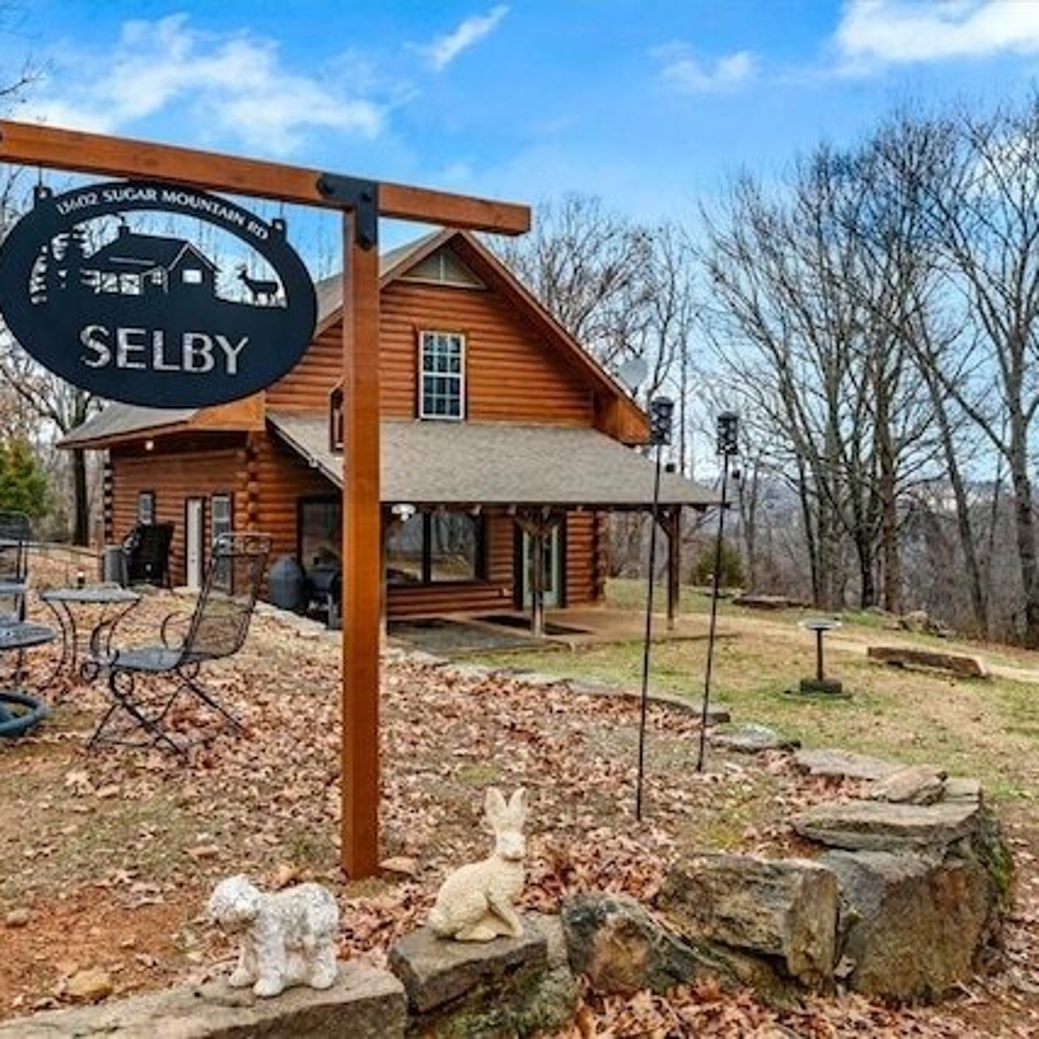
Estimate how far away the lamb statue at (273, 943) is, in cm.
229.7
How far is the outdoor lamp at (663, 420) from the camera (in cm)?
544.1
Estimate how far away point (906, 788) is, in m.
4.469
